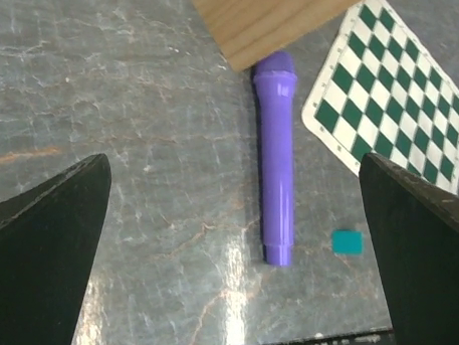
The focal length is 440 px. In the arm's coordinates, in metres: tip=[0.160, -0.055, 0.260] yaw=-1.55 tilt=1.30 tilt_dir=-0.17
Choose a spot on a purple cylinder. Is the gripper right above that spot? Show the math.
Purple cylinder: pixel (275, 78)
Spot straight below the gripper: (50, 226)
Error right in the image: about 0.205 m
Error up in the image: about 0.167 m
Image right, in the arm's axes = (cos(yaw), sin(yaw)) = (cos(-1.55), sin(-1.55)) = (0.021, -1.000)
Image up, in the arm's axes = (-sin(yaw), cos(yaw)) = (1.000, 0.021)
Move = error right * image right + error up * image up = 0.205 * (0.021, -1.000) + 0.167 * (1.000, 0.021) = (0.171, -0.201) m
New position = tip + move = (0.160, -0.055) + (0.171, -0.201) = (0.331, -0.256) m
Length of the move = sqrt(0.171^2 + (-0.201)^2) = 0.264 m
Lined up (within 0.02 m)? 0.264 >= 0.02, so no
